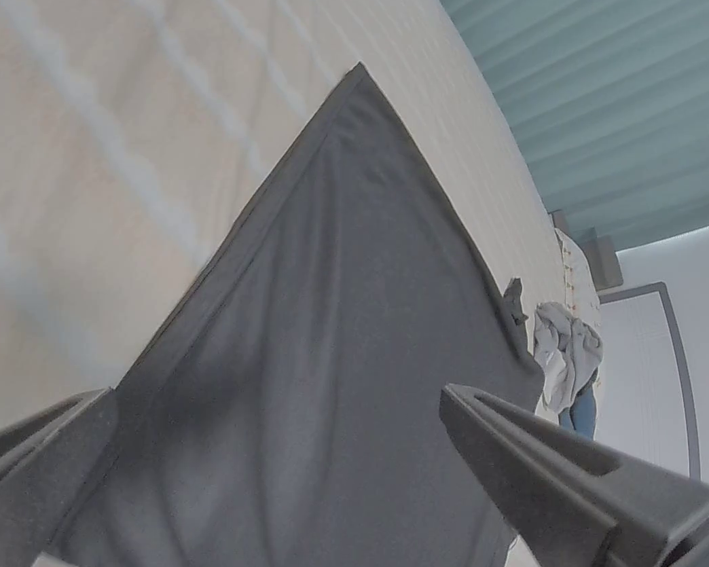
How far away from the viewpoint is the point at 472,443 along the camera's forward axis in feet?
0.294

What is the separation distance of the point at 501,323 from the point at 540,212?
0.957 m

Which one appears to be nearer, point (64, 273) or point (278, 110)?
point (64, 273)

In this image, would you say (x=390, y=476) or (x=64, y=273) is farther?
(x=390, y=476)

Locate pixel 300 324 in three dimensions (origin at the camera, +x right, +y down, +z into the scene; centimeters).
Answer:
(-3.2, 2.6, 21.6)

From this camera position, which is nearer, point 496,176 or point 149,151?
point 149,151

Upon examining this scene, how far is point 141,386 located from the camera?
0.135 m

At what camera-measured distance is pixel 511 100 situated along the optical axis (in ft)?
4.745

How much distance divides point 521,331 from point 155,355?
0.593 metres

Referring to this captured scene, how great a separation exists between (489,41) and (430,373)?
1531 mm

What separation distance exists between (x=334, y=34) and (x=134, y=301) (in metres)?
0.351

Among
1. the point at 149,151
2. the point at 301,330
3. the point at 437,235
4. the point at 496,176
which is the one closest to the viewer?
the point at 149,151

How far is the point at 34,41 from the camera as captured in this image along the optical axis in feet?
0.323

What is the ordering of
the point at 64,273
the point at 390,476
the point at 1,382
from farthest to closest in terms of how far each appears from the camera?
the point at 390,476 > the point at 64,273 > the point at 1,382

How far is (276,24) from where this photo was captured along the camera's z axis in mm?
253

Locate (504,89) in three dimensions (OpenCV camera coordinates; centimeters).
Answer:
(71.3, -83.1, 141.5)

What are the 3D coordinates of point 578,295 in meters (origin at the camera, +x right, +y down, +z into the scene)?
(0.871, 0.071, 1.304)

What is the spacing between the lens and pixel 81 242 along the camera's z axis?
0.399 ft

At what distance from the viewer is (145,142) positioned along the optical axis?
15.0 cm

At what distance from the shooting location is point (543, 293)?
948mm

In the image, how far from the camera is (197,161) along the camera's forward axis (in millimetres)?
176

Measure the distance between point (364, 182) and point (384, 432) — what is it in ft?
0.665

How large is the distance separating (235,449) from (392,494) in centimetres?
15.8
